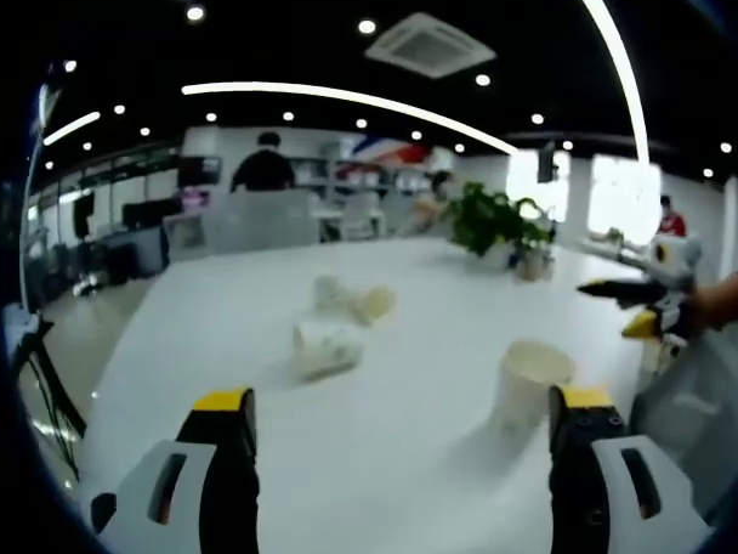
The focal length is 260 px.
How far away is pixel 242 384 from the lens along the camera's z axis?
0.29 metres

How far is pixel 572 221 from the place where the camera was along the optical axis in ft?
13.63

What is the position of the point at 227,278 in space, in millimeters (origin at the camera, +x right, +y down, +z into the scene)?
(-421, 4, 687)

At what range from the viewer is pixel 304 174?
4.89m

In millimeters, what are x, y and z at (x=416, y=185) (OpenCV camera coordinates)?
(1152, -2270, 6049)

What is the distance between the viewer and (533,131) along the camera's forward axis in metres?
3.77

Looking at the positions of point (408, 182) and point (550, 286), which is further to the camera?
point (408, 182)

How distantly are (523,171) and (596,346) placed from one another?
20.132ft

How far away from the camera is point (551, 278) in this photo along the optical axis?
757mm

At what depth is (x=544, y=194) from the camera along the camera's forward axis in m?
4.60

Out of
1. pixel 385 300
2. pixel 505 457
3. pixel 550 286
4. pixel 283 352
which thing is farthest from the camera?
pixel 550 286

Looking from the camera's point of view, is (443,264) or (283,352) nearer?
(283,352)

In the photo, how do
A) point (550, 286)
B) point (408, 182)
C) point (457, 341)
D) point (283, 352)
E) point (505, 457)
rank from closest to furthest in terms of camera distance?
point (505, 457)
point (283, 352)
point (457, 341)
point (550, 286)
point (408, 182)

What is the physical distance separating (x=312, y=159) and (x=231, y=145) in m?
1.76

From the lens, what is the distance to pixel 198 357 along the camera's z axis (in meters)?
0.33

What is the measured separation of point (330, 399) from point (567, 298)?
70.2 cm

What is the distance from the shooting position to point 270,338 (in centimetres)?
40.3

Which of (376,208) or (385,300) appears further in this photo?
(376,208)

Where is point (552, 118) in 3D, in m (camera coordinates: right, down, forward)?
(3.240, -2.946, 3.155)

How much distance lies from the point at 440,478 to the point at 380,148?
6.22 meters

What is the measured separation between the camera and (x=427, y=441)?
0.714ft

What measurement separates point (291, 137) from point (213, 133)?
1684 mm

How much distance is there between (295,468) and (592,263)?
1743mm
